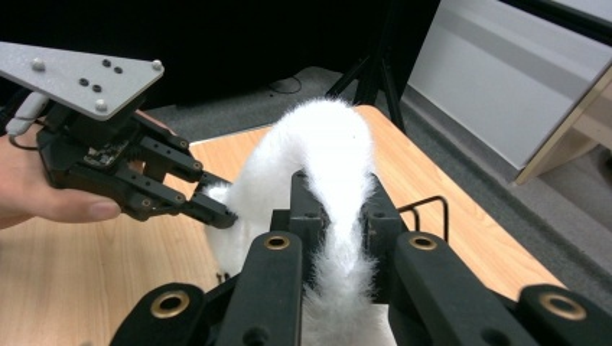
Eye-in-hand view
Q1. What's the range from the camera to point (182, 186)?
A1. 17 inches.

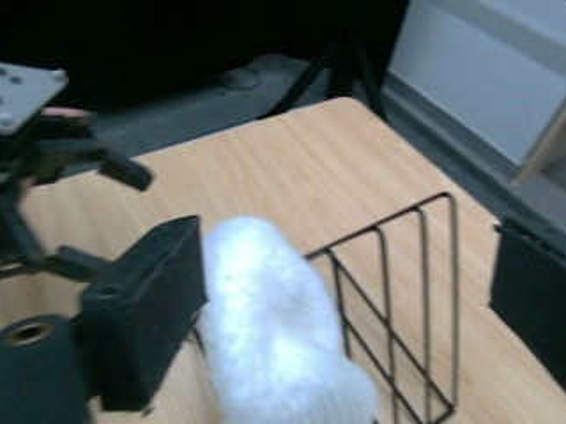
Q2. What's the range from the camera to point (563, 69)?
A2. 43 inches.

